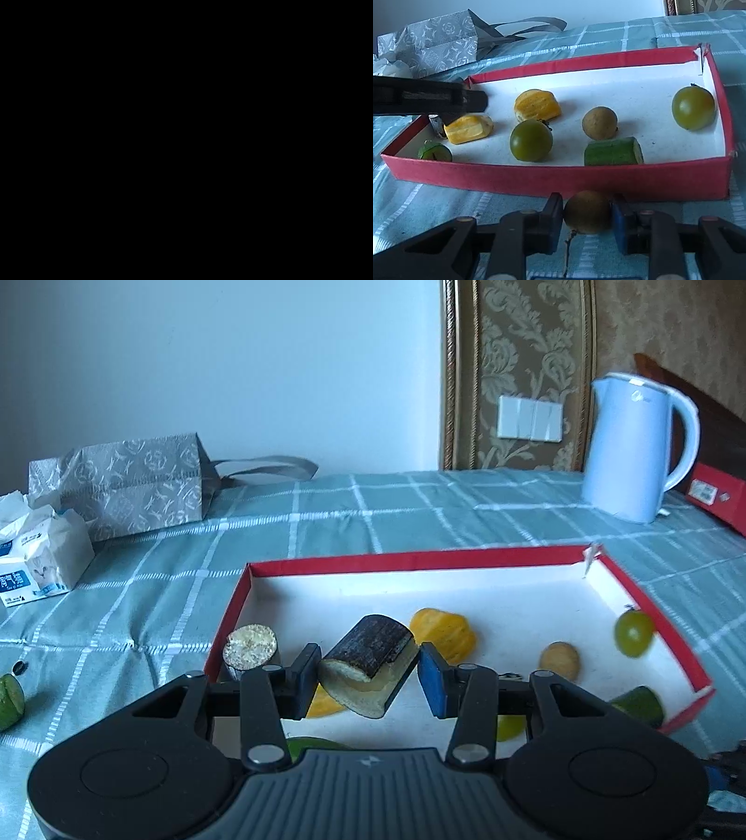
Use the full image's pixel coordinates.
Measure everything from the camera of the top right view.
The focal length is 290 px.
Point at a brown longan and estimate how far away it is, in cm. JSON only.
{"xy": [588, 212], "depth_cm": 12.7}
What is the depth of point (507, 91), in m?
0.377
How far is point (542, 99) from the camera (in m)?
0.284
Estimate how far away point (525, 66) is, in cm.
36.2
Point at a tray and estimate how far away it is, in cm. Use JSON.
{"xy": [558, 179], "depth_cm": 17.8}
